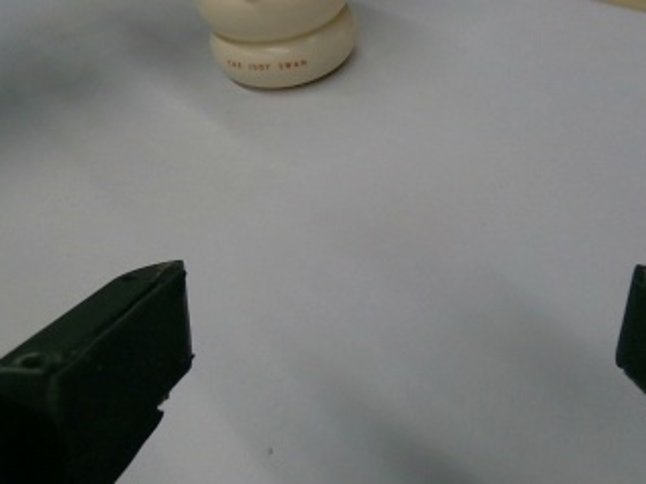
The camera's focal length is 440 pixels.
distance from camera to the holder seen at (279, 41)?
0.272 metres.
Estimate the camera's range to the point at (392, 214).
0.214 metres.
How far into the scene is the point at (382, 146), counting from the camera?
0.248 metres.
At what distance from the camera does the point at (315, 128) appear?
0.269 metres.
What's the depth to the point at (394, 130)?
0.255 metres.
the depth at the point at (392, 372)?
0.165 metres.
